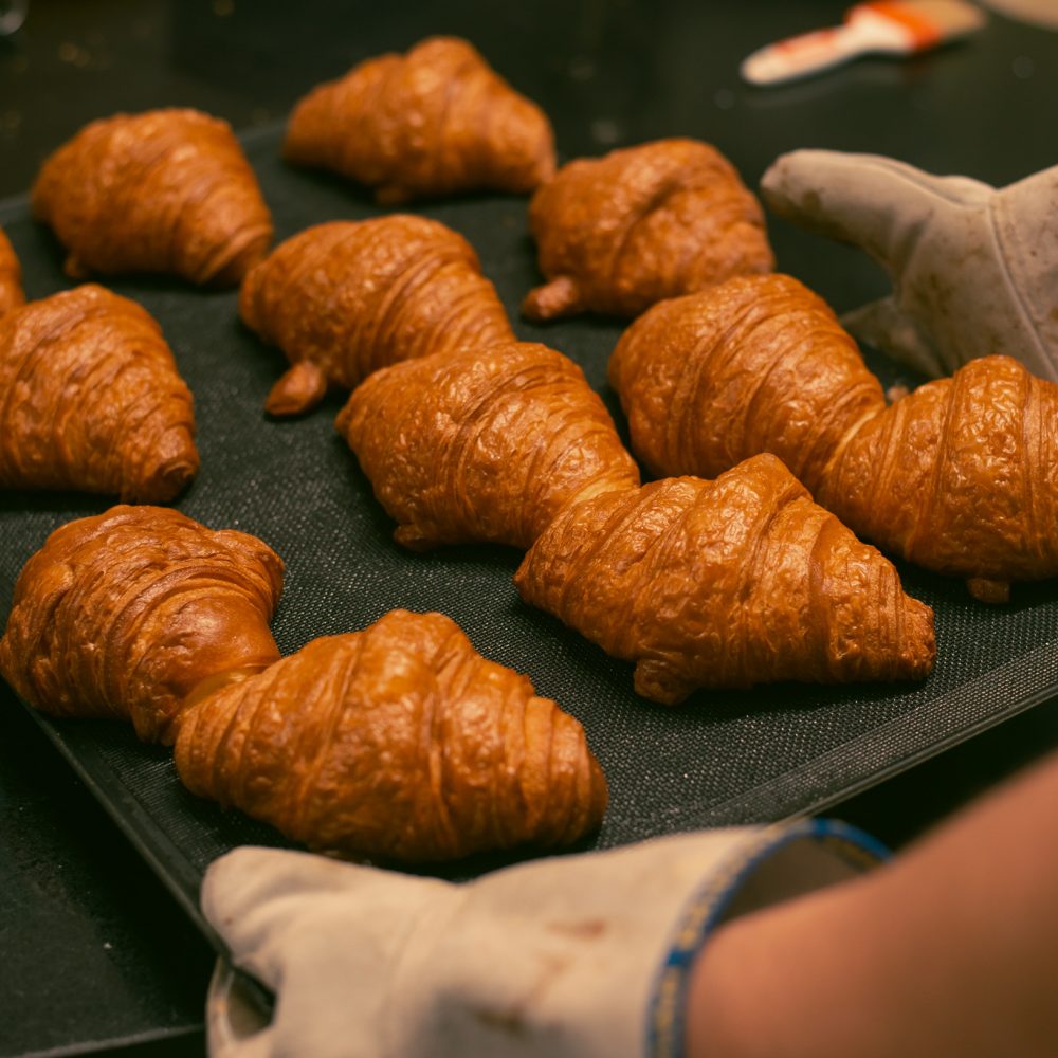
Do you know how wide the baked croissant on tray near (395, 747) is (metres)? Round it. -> The baked croissant on tray near (395, 747): about 0.08 metres.
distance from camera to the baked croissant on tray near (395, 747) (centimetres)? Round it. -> Roughly 59 centimetres from the viewpoint.
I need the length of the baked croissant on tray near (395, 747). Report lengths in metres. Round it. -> Roughly 0.13 metres at its longest.
